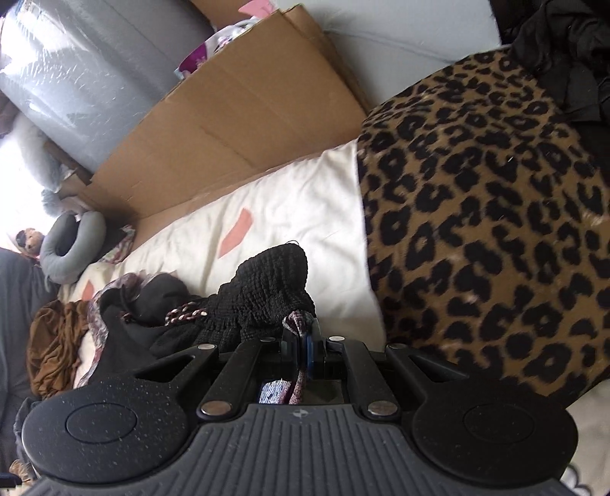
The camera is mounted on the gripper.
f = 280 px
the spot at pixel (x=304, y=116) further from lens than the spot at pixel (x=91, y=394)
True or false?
true
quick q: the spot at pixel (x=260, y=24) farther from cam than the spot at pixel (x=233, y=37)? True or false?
false
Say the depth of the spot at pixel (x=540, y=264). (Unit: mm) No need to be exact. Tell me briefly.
Looks like 117 millimetres.
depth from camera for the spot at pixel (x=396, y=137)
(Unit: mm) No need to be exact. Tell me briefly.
Depth: 204 millimetres.
